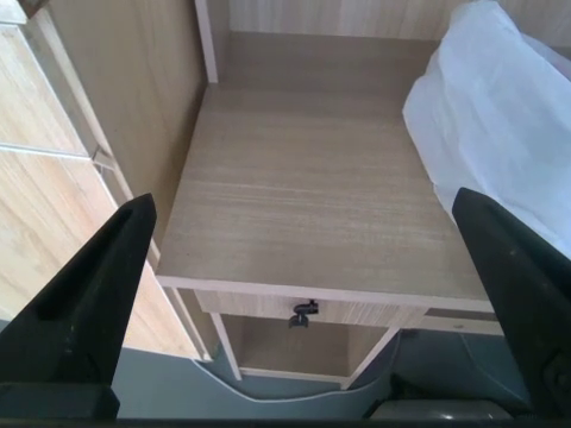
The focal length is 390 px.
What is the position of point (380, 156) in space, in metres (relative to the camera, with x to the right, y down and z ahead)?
(0.116, -0.071, 0.493)

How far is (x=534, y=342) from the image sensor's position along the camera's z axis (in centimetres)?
9.2

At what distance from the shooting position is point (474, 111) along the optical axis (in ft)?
1.311

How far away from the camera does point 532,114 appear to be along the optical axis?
360mm

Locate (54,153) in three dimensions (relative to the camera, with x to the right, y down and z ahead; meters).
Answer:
(-0.205, -0.053, 0.333)

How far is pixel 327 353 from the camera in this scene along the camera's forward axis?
89.6cm

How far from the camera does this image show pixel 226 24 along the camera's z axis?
0.593m

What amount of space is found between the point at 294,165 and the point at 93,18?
0.258 m

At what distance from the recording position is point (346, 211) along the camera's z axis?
1.442 ft

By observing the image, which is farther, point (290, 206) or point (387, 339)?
point (387, 339)

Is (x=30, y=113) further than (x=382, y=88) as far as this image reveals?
No

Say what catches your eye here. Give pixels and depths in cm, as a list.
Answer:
- bag (515, 119): 37.0 cm

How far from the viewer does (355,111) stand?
0.540 m

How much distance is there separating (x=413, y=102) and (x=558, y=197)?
0.204 m

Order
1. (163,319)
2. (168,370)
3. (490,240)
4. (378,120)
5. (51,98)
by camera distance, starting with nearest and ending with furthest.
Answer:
(490,240) < (51,98) < (378,120) < (163,319) < (168,370)

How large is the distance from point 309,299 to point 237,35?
0.449 metres

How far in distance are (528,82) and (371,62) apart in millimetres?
282

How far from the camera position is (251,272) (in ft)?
1.281
